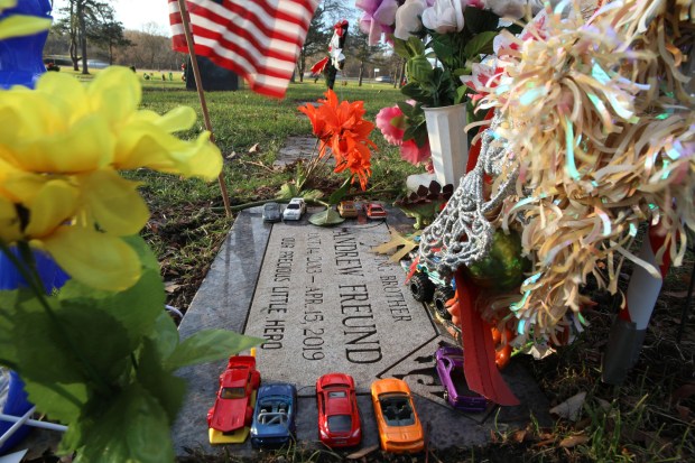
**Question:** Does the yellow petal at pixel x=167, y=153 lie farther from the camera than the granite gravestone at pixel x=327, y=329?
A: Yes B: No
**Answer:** B: No

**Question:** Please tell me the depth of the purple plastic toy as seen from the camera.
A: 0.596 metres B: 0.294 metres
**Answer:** A: 0.596 metres

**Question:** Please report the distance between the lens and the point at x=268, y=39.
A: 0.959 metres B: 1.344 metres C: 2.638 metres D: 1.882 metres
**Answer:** A: 0.959 metres

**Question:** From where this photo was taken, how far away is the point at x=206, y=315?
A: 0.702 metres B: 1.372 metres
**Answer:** A: 0.702 metres

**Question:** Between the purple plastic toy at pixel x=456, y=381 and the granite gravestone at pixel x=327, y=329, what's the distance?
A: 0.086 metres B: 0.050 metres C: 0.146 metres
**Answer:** C: 0.146 metres

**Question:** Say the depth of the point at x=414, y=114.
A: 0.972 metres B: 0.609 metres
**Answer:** A: 0.972 metres

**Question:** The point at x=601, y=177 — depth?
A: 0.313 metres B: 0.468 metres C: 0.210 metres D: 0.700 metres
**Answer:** B: 0.468 metres

